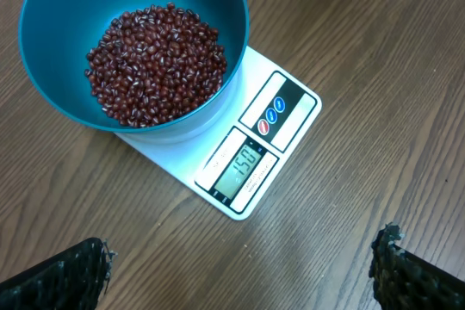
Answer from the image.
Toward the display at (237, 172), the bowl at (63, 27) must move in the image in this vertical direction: down.
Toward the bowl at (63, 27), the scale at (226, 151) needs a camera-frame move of 13.3 centimeters to the left, 10.3 centimeters up and 3.9 centimeters back.
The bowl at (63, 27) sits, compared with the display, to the left in the photo.
